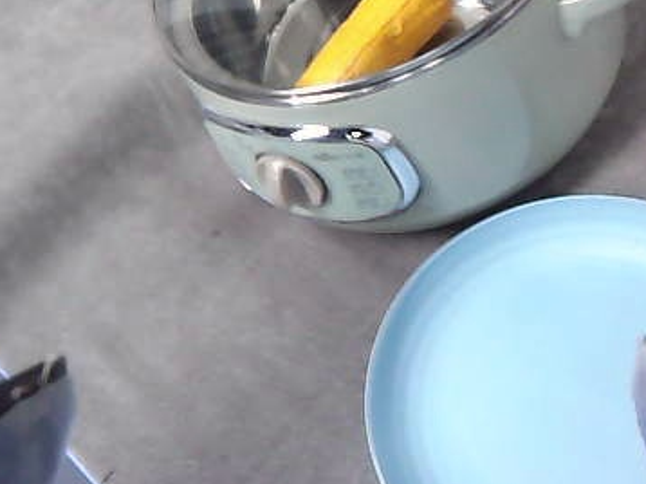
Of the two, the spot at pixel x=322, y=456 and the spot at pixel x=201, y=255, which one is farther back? the spot at pixel x=201, y=255
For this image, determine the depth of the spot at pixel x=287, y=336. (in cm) 46.5 centimetres
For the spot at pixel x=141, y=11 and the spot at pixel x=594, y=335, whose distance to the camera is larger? the spot at pixel x=141, y=11
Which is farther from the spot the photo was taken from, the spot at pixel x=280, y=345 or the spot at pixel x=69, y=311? the spot at pixel x=69, y=311
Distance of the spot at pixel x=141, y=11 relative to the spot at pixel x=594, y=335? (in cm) 47.1 centimetres
